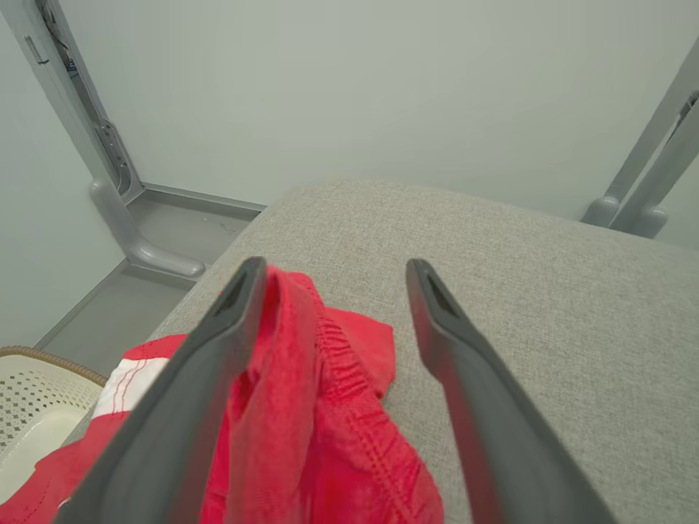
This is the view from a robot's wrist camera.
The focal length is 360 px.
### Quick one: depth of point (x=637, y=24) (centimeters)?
41.5 cm

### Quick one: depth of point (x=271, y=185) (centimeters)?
75.6 cm

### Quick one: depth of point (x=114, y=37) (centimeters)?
60.3 cm

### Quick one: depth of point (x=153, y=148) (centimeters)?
77.1 cm

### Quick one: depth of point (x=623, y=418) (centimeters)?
20.7 cm

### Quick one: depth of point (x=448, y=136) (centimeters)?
58.0 cm

